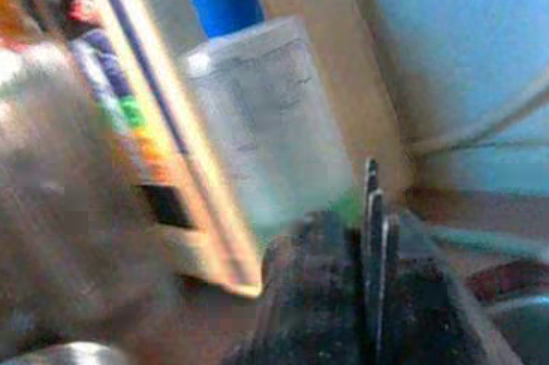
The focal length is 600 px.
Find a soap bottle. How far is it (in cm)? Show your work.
Pixel: (255, 80)
Opposite edges: (201, 112), (316, 70)
Apparent size = √((316 - 201)² + (112 - 70)²) = 122 px
True size ≈ 6.1 cm
Distance from the camera = focal length · true size / apparent size = 600 · 6.1 / 122 = 30.0 cm
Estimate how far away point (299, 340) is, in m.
0.063
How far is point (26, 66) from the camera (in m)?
0.372
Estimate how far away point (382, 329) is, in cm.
6.6
